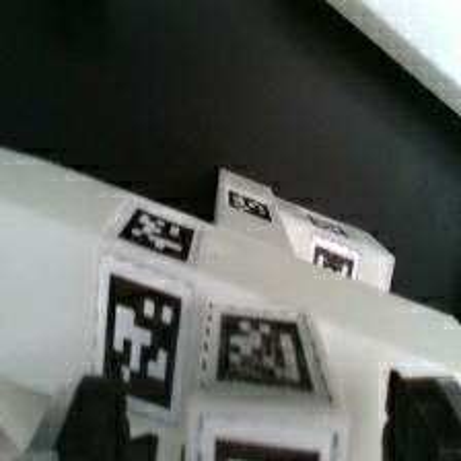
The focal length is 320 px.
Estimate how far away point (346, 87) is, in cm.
18.0
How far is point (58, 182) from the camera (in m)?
0.108
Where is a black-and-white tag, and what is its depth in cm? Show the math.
Position in the image: (143, 320)
Edge pixels: (98, 334), (184, 343)
Size in pixels = √((184 − 98)² + (343 − 334)²) = 86 px
Real size ≈ 2.5 cm
Distance from the camera = focal length × real size ÷ size in pixels = 320 × 2.5 ÷ 86 = 9.3 cm
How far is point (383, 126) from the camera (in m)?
0.184
